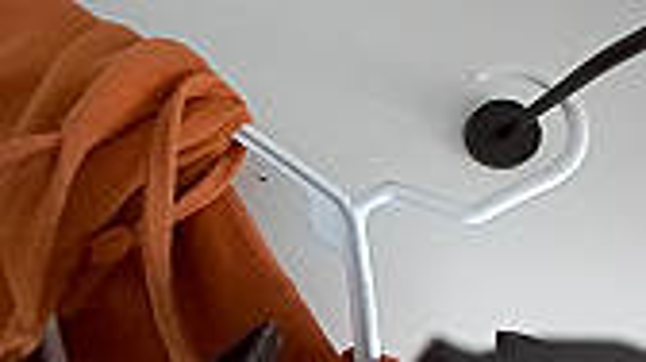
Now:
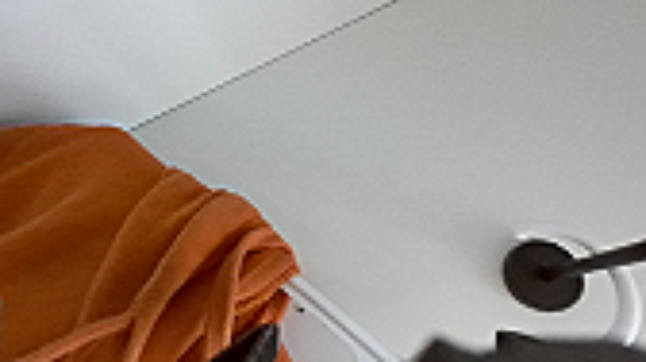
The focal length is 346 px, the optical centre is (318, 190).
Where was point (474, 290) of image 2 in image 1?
[434, 152]
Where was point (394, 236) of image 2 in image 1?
[356, 101]
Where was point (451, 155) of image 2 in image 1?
[418, 15]
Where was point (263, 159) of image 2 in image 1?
[216, 24]
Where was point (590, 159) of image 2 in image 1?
[561, 17]
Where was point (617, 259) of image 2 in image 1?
[567, 89]
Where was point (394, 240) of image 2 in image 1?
[355, 105]
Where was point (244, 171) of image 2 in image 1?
[195, 37]
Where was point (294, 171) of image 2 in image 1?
[250, 36]
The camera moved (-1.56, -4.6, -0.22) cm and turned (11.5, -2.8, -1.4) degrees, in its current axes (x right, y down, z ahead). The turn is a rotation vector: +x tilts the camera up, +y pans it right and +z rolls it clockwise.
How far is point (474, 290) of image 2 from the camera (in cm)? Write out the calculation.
In image 1: (434, 152)
Lens distortion: small
Corrected for the turn = (434, 152) rotated by (-11.5, 2.8, 1.4) degrees = (453, 225)
Disparity in y = 225 − 290 = -65 px
Pixels from centre = 225 − 190 = 35 px
Depth = (focal length × move down − pixels from centre × move ahead) / disparity = (346 × (-4.6) − 35 × (-0.22)) / (-65) = (-1591.6 − (-7.7)) / (-65) = -1583.9 / (-65) = 24.4 cm
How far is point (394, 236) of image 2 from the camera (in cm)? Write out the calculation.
In image 1: (356, 101)
Lens distortion: small
Corrected for the turn = (356, 101) rotated by (-11.5, 2.8, 1.4) degrees = (373, 173)
Disparity in y = 173 − 236 = -63 px
Pixels from centre = 173 − 190 = -17 px
Depth = (focal length × move down − pixels from centre × move ahead) / disparity = (346 × (-4.6) − (-17) × (-0.22)) / (-63) = (-1591.6 − 3.74) / (-63) = -1595.34 / (-63) = 25.3 cm
